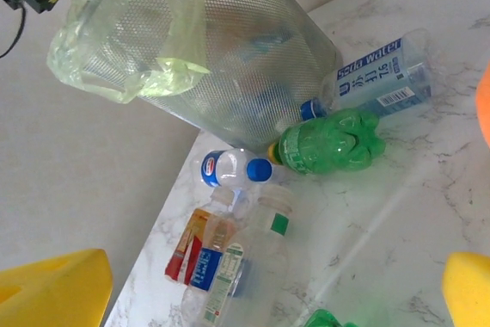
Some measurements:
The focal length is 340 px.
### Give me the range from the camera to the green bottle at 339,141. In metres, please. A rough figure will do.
0.32 m

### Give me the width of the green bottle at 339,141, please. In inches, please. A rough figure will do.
2 in

